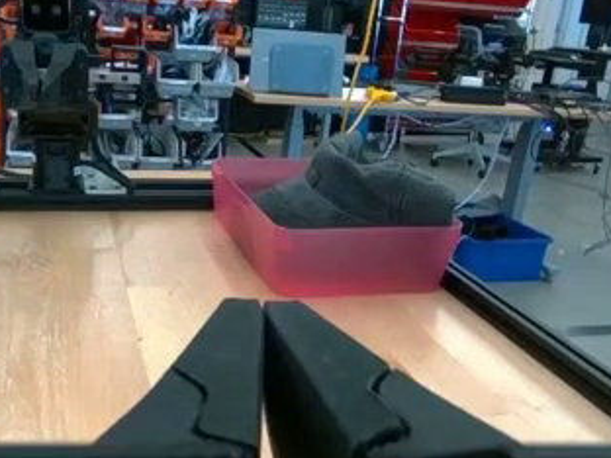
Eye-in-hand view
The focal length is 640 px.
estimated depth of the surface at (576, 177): 498.3 centimeters
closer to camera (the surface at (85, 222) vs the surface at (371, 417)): The surface at (371, 417)
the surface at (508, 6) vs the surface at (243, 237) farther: The surface at (508, 6)
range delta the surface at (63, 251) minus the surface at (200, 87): -166.4 centimeters
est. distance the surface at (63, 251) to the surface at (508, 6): 492.8 centimeters
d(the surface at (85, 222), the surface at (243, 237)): 19.0 centimeters
